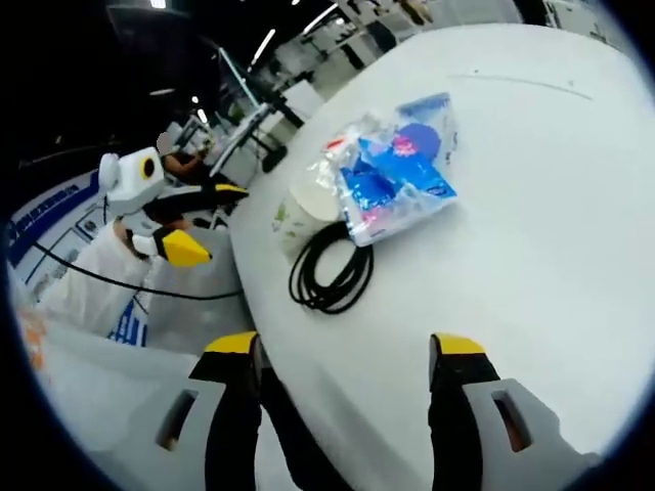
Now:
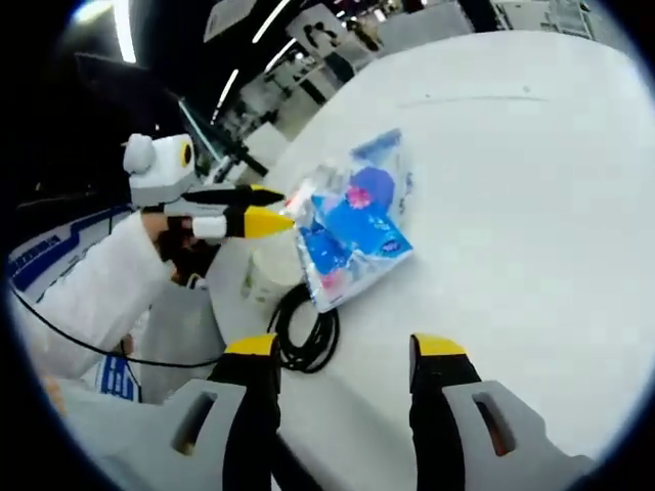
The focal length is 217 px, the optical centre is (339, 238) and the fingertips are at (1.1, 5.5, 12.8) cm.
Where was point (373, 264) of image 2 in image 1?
[420, 202]
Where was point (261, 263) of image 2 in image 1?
[299, 195]
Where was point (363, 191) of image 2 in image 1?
[409, 142]
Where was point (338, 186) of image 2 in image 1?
[381, 137]
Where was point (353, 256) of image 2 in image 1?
[402, 190]
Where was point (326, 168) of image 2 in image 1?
[371, 119]
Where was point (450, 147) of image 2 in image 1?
[495, 118]
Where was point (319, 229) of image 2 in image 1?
[362, 171]
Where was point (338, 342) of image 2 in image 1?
[370, 281]
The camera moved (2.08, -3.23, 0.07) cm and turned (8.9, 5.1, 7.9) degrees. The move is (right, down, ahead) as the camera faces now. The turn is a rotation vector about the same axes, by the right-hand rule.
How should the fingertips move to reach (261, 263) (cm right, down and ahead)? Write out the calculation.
Same point in image 1: (299, 195)
Lens distortion: too large to triangulate
Depth ≈ 23.8 cm
Right of the camera ≈ -9.0 cm
Down from the camera ≈ 2.9 cm
From the fingertips = (right, down, depth) − fingertips = (-9.0, 2.9, 23.8) − (1.1, 5.5, 12.8) = (-10.1, -2.6, 11.0) cm
Is that point where the fingertips would close? no
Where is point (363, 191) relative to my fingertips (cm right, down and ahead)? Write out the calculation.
Same point in image 1: (409, 142)
Lens distortion: too large to triangulate
Depth ≈ 26.5 cm
Right of the camera = (x − centre x) × depth / focal length = (363 − 339) × 26.5 / 217 = 2.9 cm
Down from the camera = (y − centre y) × depth / focal length = (191 − 238) × 26.5 / 217 = -5.7 cm
From the fingertips = (right, down, depth) − fingertips = (2.9, -5.7, 26.5) − (1.1, 5.5, 12.8) = (1.8, -11.2, 13.7) cm
Is that point where the fingertips would close? no
